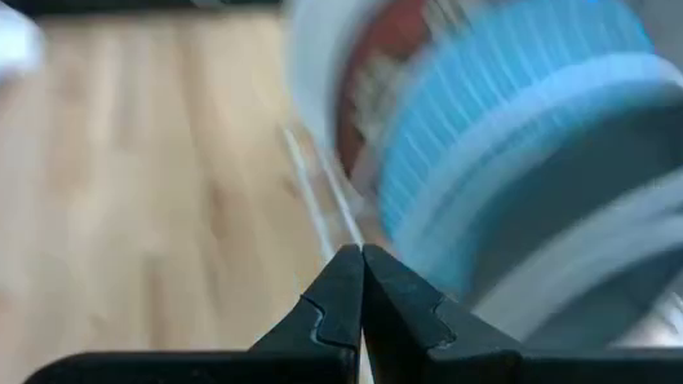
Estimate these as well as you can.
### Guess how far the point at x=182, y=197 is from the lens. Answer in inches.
14.2 in from the camera.

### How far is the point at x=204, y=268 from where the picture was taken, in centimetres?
The depth is 31.6 cm.

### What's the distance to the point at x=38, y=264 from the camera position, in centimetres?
It's 30.1 cm away.

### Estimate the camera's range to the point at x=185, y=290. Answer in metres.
Around 0.301 m.

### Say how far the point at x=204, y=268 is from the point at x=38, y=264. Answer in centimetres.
Looks like 11.9 cm.

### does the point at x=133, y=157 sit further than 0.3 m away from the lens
yes

